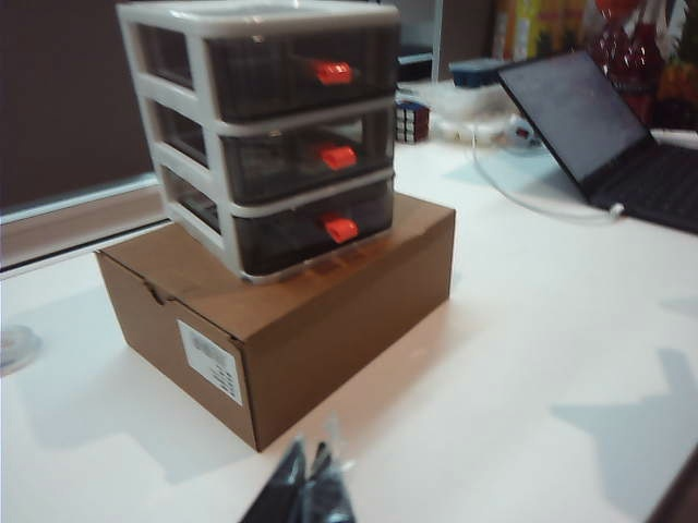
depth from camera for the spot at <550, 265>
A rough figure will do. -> The camera is 52 centimeters from the spot at <550, 265>.
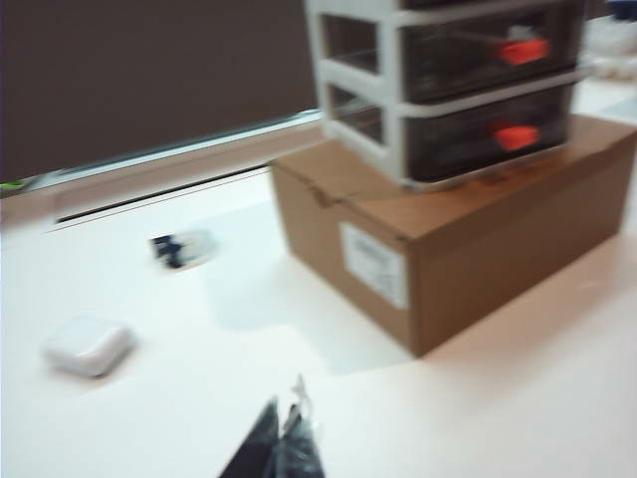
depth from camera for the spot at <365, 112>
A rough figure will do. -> The camera is 35 centimeters from the spot at <365, 112>.
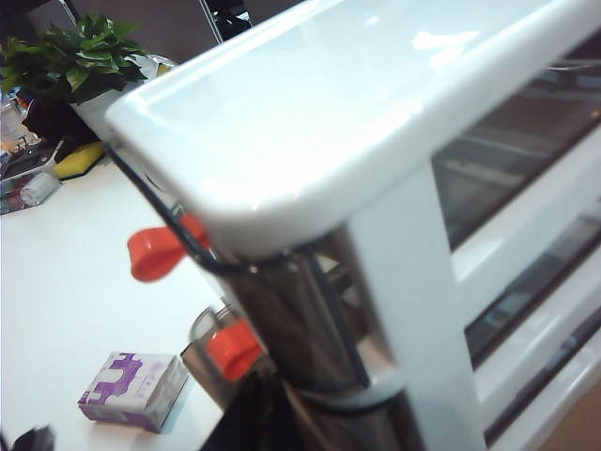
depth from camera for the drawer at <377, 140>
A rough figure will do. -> The camera is 7 centimeters from the drawer at <377, 140>.
